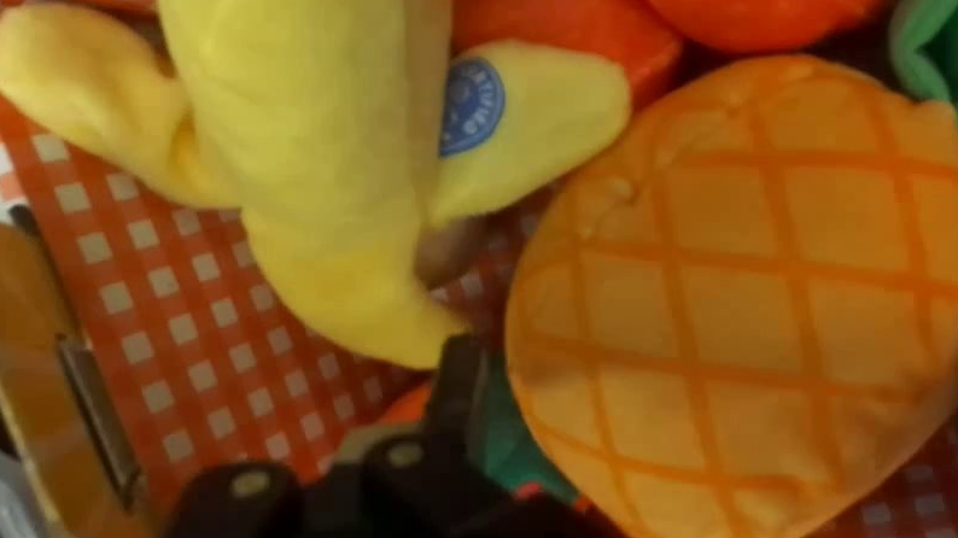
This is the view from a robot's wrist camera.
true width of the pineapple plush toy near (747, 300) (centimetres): 9
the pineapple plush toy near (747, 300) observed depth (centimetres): 14
